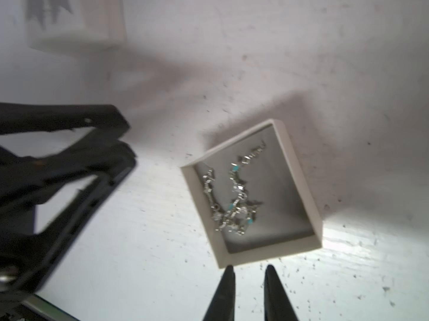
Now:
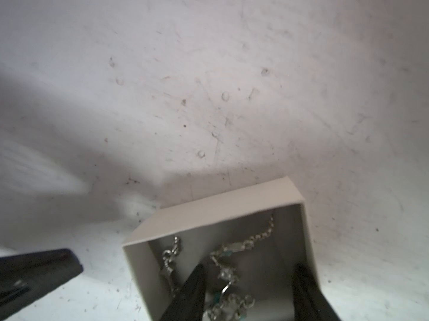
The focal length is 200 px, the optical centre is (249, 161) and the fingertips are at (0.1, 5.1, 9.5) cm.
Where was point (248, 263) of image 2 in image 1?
[254, 182]
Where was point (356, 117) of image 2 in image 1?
[317, 58]
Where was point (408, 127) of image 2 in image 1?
[364, 46]
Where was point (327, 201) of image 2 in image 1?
[315, 131]
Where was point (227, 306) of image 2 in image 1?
[240, 213]
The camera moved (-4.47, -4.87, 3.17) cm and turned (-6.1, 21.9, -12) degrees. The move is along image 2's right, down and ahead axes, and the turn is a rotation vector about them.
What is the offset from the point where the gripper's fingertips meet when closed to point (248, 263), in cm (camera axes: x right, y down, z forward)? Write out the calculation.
Match in image 1: (254, 182)
Lens distortion: small
Without the rotation = (254, 182) rotated by (6.1, -21.9, 12) degrees = (172, 153)
Disparity in y = 153 − 263 = -110 px
Pixels from centre = 153 − 161 = -8 px
Depth = (focal length × move down − pixels from centre × move ahead) / disparity = (200 × (-4.87) − (-8) × 3.17) / (-110) = (-974 − (-25.36)) / (-110) = -948.64 / (-110) = 8.6 cm
Right of the camera ≈ 0.0 cm
Down from the camera ≈ 4.1 cm
Offset = (right, down, depth) − fingertips = (0.0, 4.1, 8.6) − (0.1, 5.1, 9.5) = (-0.1, -1.0, -0.9) cm
Would closing now pinch that exact spot? maybe
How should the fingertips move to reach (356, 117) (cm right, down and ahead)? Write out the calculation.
Match in image 1: (317, 58)
Lens distortion: small
Without the rotation = (317, 58) rotated by (6.1, -21.9, 12) degrees = (262, 47)
Disparity in x = 262 − 356 = -94 px
Pixels from centre = 262 − 249 = 13 px
Depth = (focal length × move right − pixels from centre × move ahead) / disparity = (200 × (-4.47) − 13 × 3.17) / (-94) = (-894 − 41.21) / (-94) = -935.21 / (-94) = 9.9 cm
Right of the camera = (x − centre x) × depth / focal length = (356 − 249) × 9.9 / 200 = 5.3 cm
Down from the camera = (y − centre y) × depth / focal length = (117 − 161) × 9.9 / 200 = -2.2 cm
Offset = (right, down, depth) − fingertips = (5.3, -2.2, 9.9) − (0.1, 5.1, 9.5) = (5.2, -7.3, 0.4) cm
Would closing now pinch that exact spot? no
